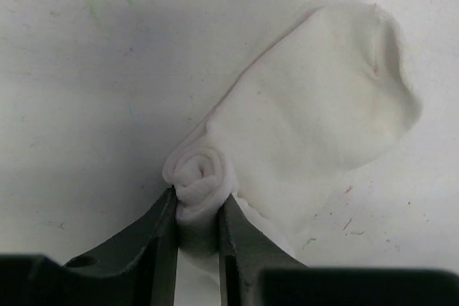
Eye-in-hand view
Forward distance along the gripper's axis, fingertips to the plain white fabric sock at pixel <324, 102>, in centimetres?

The approach depth from the fingertips to the plain white fabric sock at pixel <324, 102> is about 4.9 cm.

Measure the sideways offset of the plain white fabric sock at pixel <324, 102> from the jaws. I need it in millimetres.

Laterally, the plain white fabric sock at pixel <324, 102> lies away from the gripper tips by 59 mm right.

